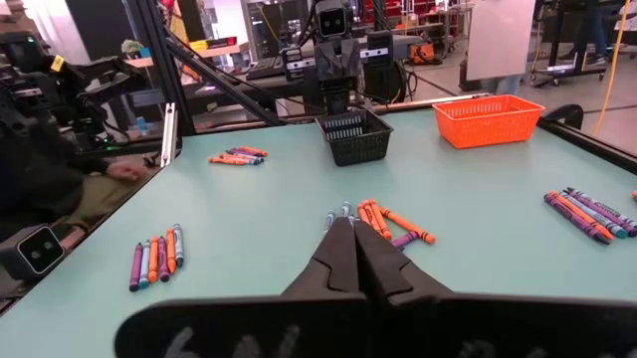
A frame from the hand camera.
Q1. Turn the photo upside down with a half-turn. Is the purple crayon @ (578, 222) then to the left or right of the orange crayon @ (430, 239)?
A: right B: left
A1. B: left

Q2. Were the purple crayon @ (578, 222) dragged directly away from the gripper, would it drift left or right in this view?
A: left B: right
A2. B: right

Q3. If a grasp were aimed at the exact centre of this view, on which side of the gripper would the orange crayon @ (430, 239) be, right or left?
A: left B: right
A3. B: right

